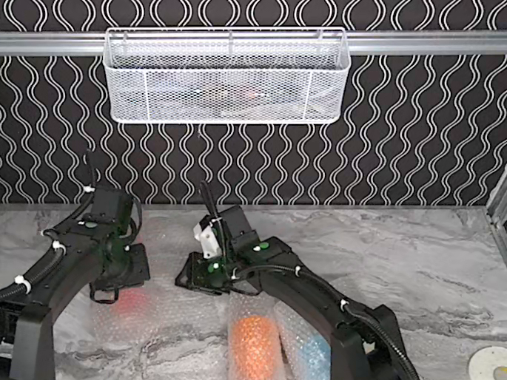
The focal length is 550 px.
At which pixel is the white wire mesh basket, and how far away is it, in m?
(226, 68), 0.605 m
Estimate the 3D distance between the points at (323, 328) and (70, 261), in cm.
33.9
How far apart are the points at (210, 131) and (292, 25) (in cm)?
26.6
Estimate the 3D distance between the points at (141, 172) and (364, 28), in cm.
52.7
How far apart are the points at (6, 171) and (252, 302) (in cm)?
62.1
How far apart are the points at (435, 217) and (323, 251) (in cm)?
28.0
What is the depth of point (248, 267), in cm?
84.8
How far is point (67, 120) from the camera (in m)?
1.110
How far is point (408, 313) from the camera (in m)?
1.062
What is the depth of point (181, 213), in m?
1.234
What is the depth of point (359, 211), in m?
1.246
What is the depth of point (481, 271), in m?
1.133
